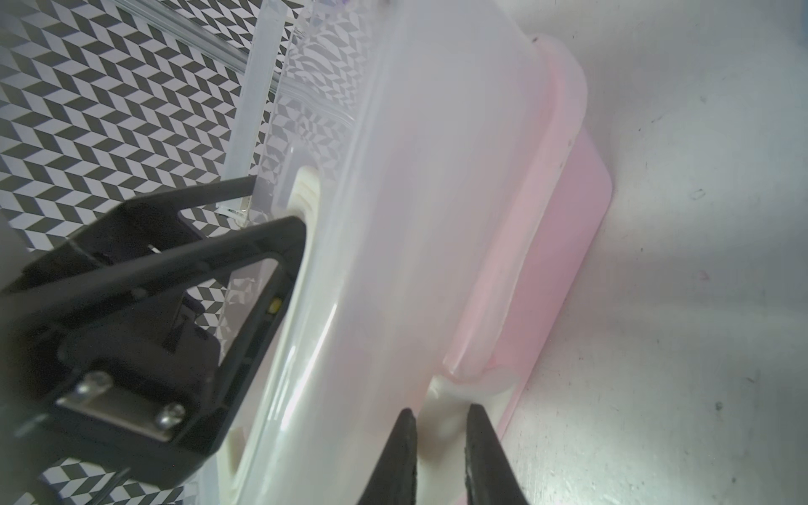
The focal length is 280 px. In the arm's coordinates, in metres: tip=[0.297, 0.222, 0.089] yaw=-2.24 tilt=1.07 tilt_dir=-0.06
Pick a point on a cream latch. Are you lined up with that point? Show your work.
Cream latch: pixel (455, 396)
Where the gripper would land if lowered straight down: (534, 401)
Gap right in the picture ≈ 0.015 m (as if seen from straight overhead; perspective puts the point's pixel left of the landing spot)
Gap up in the picture ≈ 0.008 m
Picture right, in the arm's axes = (cos(yaw), sin(yaw)) = (cos(-2.24), sin(-2.24)) = (-0.620, -0.784)
Picture up, in the arm's axes = (-sin(yaw), cos(yaw)) = (0.784, -0.620)
Move = gap right * picture right + gap up * picture up = 0.015 * (-0.620, -0.784) + 0.008 * (0.784, -0.620) = (-0.003, -0.017) m
New position = tip + move = (0.297, 0.222) + (-0.003, -0.017) = (0.294, 0.205) m
Length of the move = sqrt((-0.003)^2 + (-0.017)^2) = 0.017 m
Lined up (within 0.02 m)? 0.017 < 0.02, so yes
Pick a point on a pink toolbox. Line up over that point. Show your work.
Pink toolbox: pixel (564, 270)
Where the gripper would land if lowered straight down: (534, 401)
Gap right in the picture ≈ 0.028 m
Gap up in the picture ≈ 0.059 m
Picture right, in the arm's axes = (cos(yaw), sin(yaw)) = (cos(-2.24), sin(-2.24)) = (-0.620, -0.784)
Picture up, in the arm's axes = (-sin(yaw), cos(yaw)) = (0.784, -0.620)
Move = gap right * picture right + gap up * picture up = 0.028 * (-0.620, -0.784) + 0.059 * (0.784, -0.620) = (0.029, -0.059) m
New position = tip + move = (0.297, 0.222) + (0.029, -0.059) = (0.326, 0.163) m
Length of the move = sqrt(0.029^2 + (-0.059)^2) = 0.066 m
Lined up before moving (within 0.02 m)? 0.066 >= 0.02, so no
